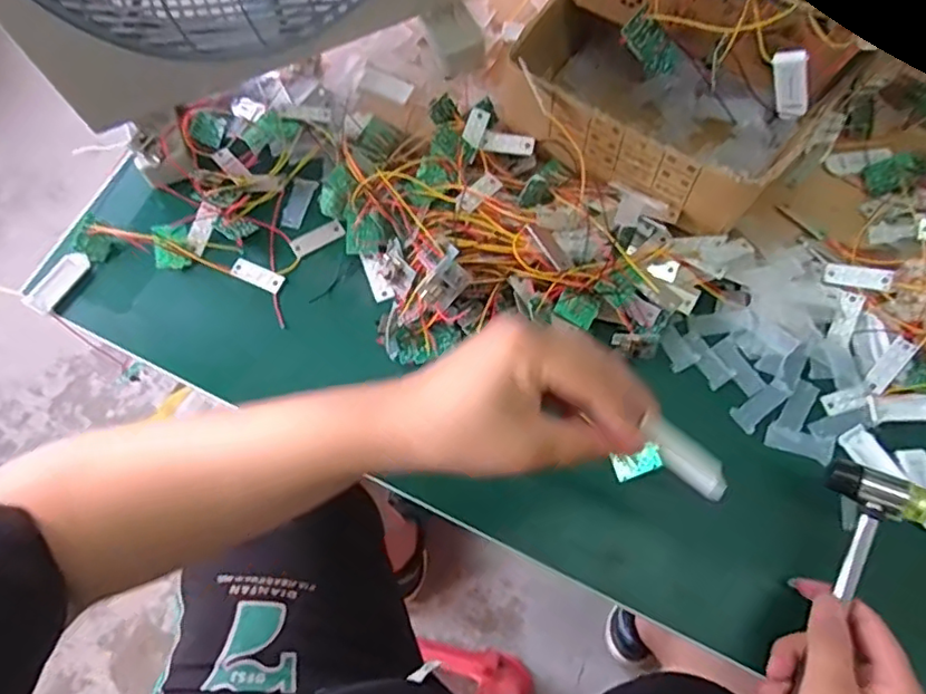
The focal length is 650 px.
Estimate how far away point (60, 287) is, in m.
0.538
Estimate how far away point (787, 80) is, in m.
0.457
